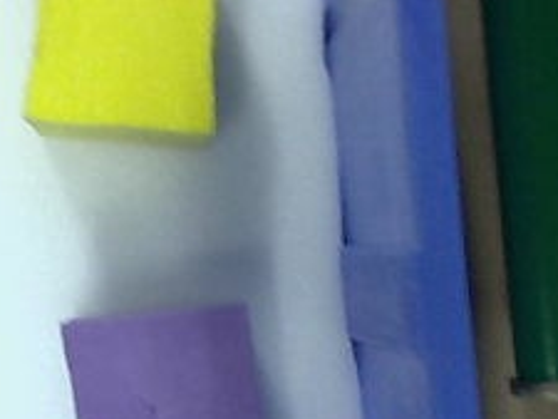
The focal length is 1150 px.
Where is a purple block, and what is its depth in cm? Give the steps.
Location: (164, 378)
Opposite edges: (78, 416), (258, 399)
Size in the image = √((258 − 78)² + (416 − 399)²) = 181 px
Actual size ≈ 5.6 cm
Depth = focal length × actual size / size in the image = 1150 × 5.6 / 181 = 35.6 cm
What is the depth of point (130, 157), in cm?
41.4
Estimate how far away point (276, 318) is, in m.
0.415
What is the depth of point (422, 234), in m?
0.309
